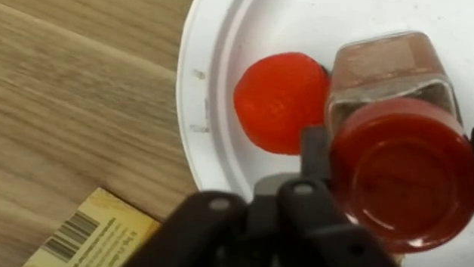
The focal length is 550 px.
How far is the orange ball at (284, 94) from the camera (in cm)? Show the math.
Real span ~ 4.3 cm
Edges: (249, 140), (312, 60)
Span in the image = sqrt((312 - 249)**2 + (140 - 60)**2) = 102 px
Depth = focal length * real span / span in the image = 550 * 4.3 / 102 = 23.2 cm
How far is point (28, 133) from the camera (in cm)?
28.7
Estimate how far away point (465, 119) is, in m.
0.259
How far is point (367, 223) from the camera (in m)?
0.156
